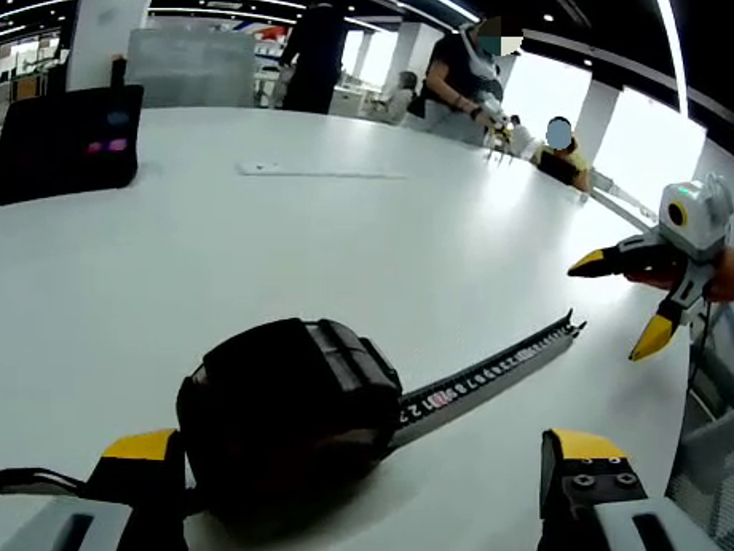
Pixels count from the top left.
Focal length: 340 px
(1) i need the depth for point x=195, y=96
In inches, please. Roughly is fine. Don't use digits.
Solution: Thirty-six inches
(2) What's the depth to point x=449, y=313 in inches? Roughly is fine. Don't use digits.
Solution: Twelve inches
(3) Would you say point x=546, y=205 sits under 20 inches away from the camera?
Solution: No
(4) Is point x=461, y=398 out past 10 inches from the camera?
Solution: No
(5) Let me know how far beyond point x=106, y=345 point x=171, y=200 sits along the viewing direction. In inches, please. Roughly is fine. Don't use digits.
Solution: Seven inches
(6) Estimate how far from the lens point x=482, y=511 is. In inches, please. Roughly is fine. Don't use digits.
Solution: Six inches
